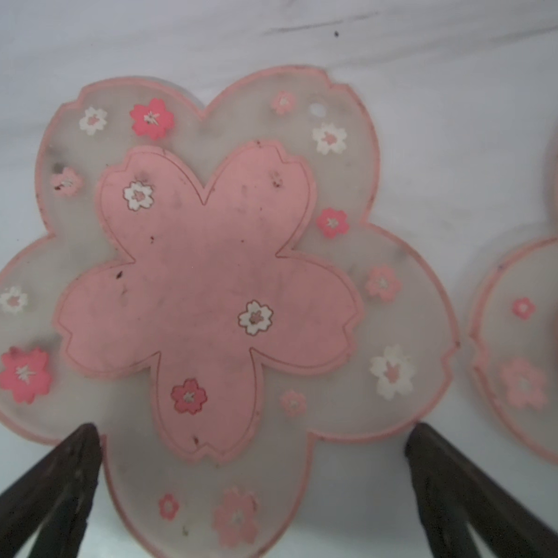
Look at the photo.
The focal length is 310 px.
The estimated width of the pink flower coaster is one hundred forty-eight millimetres.
